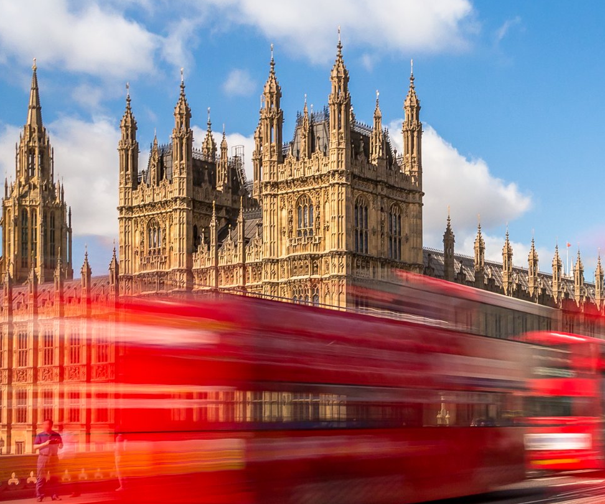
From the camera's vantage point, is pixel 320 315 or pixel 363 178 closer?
pixel 320 315

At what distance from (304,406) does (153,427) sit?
2.86 metres

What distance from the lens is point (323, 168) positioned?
63.2 metres

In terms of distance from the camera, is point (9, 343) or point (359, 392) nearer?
point (359, 392)

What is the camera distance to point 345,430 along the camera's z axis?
19.5m

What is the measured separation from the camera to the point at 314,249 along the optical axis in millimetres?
62993

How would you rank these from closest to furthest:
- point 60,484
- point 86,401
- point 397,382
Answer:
point 397,382 → point 60,484 → point 86,401

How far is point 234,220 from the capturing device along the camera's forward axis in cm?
7487

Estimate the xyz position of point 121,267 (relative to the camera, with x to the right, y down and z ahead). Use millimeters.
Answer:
(-12283, 1044, 73917)

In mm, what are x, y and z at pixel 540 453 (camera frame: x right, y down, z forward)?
(6185, 5236, 27818)

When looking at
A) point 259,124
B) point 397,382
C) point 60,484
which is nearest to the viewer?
point 397,382

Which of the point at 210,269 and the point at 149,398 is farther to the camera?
the point at 210,269

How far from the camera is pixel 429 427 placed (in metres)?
22.0

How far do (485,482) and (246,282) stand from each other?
42466mm

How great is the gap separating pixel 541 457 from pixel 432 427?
22.7ft

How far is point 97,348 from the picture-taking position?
66.0 meters

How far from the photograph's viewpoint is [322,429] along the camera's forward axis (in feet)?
62.2

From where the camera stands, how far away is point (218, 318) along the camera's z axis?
17.3 metres

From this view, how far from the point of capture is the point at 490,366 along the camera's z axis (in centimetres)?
2442

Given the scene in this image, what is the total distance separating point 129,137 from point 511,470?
55.4 m

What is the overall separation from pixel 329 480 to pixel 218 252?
5022 centimetres

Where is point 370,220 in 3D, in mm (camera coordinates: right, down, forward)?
(4094, -1880, 63894)

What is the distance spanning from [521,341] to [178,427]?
11.8 metres
